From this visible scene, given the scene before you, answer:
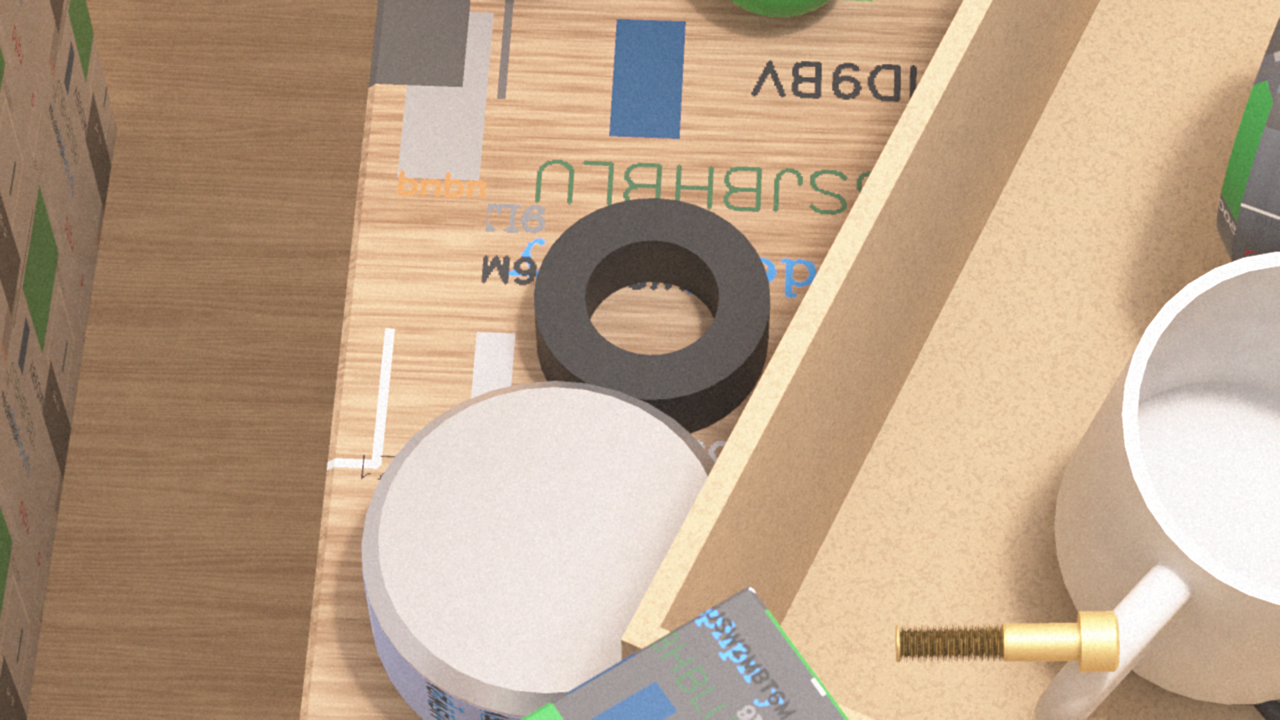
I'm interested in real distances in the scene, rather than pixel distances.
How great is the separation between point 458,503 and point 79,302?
1.090 m

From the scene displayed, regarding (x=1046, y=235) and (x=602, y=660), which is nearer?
(x=602, y=660)

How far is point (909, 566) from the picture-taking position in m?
0.803

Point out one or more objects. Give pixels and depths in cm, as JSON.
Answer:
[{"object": "bolt", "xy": [1022, 642], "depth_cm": 70.3}]

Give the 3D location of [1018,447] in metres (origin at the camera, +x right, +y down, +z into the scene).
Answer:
(0.090, 0.021, 0.819)

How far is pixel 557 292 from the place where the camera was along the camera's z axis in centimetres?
82.3

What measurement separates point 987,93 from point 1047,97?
0.088 m

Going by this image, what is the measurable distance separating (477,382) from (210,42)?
1.153 metres

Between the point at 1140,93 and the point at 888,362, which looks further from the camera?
the point at 1140,93

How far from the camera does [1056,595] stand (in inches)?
31.45

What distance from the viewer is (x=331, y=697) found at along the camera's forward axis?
0.790 meters

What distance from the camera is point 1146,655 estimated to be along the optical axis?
76.7cm

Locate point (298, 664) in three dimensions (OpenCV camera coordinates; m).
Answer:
(-0.173, 0.155, 1.754)

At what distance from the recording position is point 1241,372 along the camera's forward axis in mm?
795

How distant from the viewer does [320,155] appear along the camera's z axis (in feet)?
6.275

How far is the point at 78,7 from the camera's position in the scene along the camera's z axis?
180.0 cm

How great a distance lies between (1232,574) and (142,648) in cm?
112.1

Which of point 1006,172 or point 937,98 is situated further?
point 1006,172
